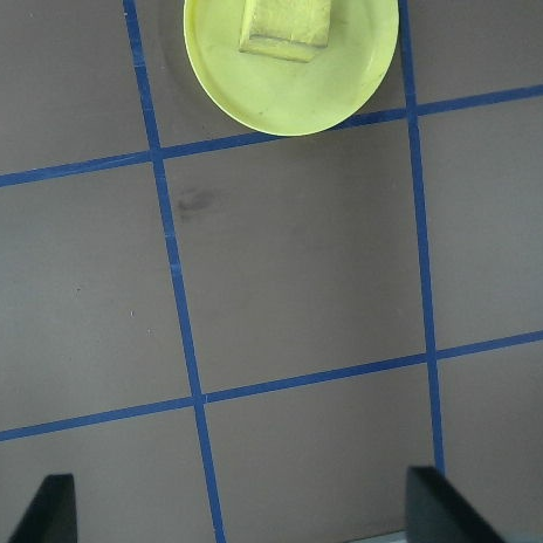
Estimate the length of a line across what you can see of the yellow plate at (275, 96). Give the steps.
Real size ~ 16.9 cm
Edge pixels: (193, 67), (386, 67)
Apparent size = 386 - 193 = 193 px
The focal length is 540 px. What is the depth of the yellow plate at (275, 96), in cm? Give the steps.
Depth = focal length * real size / apparent size = 540 * 16.9 / 193 = 47.3 cm
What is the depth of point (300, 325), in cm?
52.9
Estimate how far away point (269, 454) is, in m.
0.553
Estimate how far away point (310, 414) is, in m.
0.548
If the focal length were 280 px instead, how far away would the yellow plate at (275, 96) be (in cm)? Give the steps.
Depth = focal length * real size / apparent size = 280 * 16.9 / 193 = 24.5 cm
